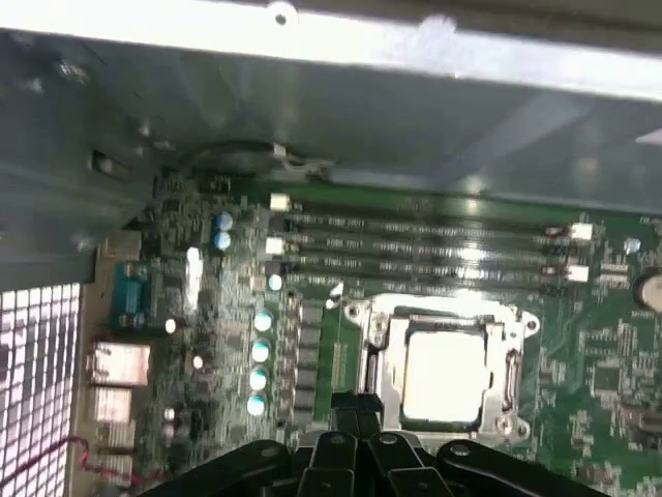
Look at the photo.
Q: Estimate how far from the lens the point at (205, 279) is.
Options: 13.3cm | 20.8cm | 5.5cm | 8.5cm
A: 20.8cm
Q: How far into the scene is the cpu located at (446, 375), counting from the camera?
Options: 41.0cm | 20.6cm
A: 20.6cm
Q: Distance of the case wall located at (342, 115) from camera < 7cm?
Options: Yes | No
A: No
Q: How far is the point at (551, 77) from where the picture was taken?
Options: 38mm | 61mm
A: 61mm
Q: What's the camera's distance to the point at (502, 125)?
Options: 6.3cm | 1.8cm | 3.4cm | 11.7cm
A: 11.7cm
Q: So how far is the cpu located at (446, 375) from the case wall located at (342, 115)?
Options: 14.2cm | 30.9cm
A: 14.2cm
